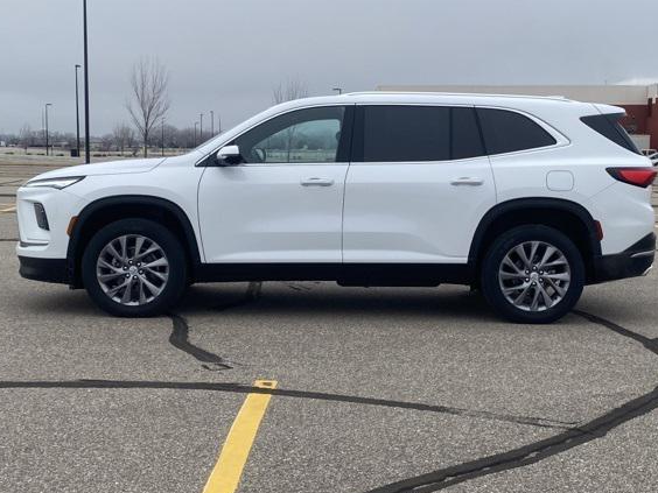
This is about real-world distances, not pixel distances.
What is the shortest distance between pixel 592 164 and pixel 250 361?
3320 mm

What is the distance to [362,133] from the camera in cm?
721

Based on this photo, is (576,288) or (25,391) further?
(576,288)

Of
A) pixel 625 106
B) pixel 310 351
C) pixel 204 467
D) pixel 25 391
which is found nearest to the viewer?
pixel 204 467

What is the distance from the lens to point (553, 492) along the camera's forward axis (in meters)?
3.67

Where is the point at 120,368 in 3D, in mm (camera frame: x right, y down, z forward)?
(-1376, 810, 5641)

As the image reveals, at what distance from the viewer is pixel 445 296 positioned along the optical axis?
8.54 metres

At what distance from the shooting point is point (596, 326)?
709 cm

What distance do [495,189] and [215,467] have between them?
391 centimetres

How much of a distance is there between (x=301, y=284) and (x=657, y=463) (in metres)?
5.45

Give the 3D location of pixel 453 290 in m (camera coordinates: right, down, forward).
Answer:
(1.30, 0.46, 8.86)

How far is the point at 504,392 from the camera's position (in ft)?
16.9

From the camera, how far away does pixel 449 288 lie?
9.00 metres

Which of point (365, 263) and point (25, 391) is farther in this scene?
point (365, 263)

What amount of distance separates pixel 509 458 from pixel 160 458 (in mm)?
1671

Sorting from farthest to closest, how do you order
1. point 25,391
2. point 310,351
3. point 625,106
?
point 625,106
point 310,351
point 25,391

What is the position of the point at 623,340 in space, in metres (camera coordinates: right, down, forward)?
(2.30, 0.74, 6.58)

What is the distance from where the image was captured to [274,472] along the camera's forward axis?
390 centimetres

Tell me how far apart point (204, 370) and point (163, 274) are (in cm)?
174

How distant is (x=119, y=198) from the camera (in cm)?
710

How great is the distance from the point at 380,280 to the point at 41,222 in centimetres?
289

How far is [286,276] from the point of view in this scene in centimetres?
713

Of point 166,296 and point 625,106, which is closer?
point 166,296
